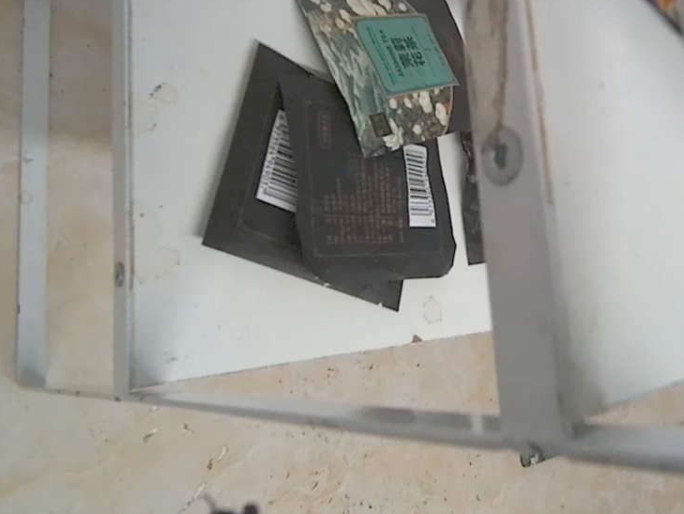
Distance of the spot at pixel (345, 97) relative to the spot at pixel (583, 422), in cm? It's about 20 cm.
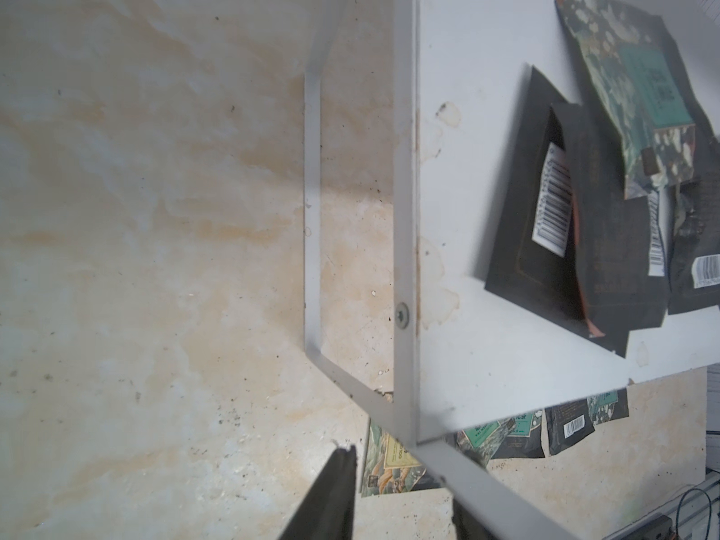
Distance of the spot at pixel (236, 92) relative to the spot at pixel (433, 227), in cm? It's about 20 cm.
